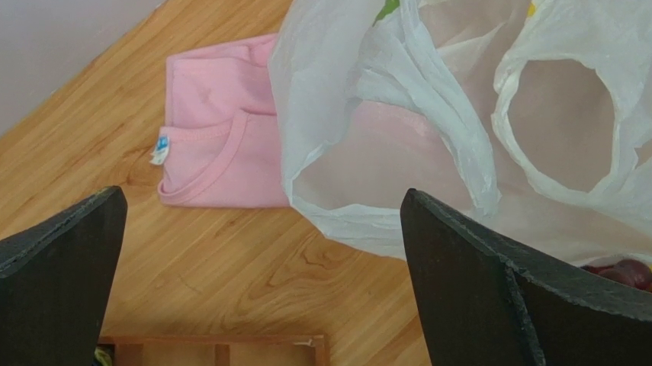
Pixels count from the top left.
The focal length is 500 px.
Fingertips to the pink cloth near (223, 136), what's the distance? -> Around 34 centimetres to the pink cloth near (223, 136).
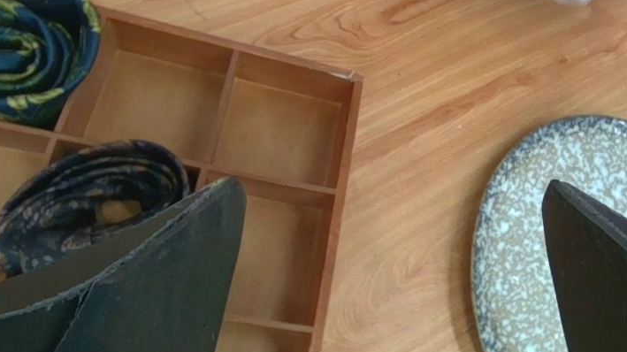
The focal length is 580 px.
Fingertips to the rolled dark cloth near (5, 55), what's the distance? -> Around 30 centimetres to the rolled dark cloth near (5, 55).
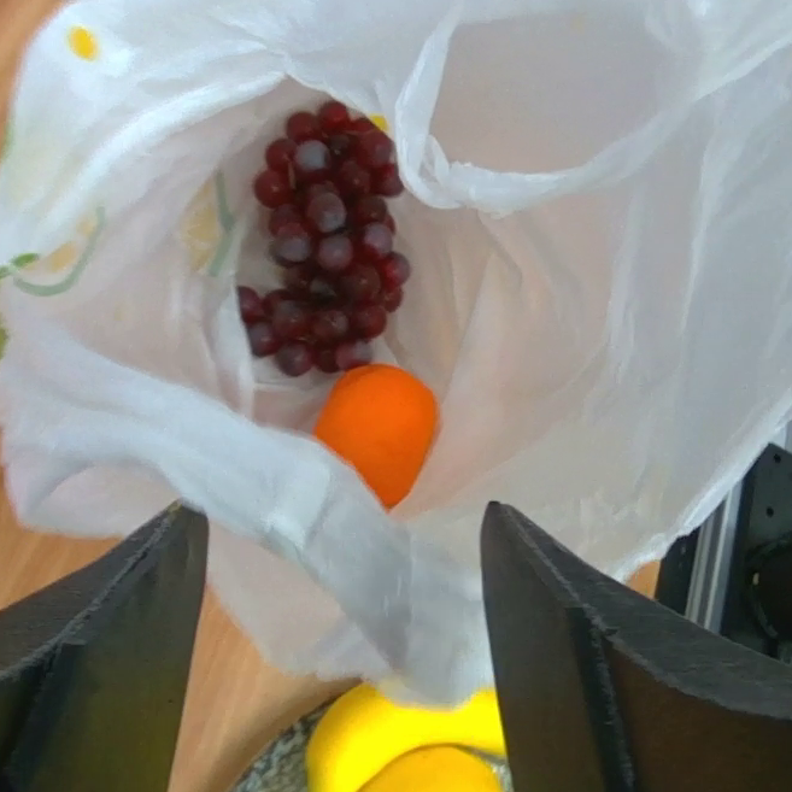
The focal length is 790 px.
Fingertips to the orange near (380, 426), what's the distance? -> Around 24 centimetres to the orange near (380, 426).
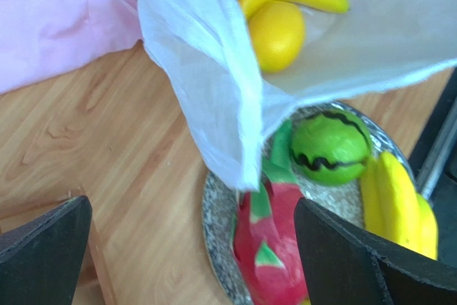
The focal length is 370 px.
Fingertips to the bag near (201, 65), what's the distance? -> Around 11 centimetres to the bag near (201, 65).
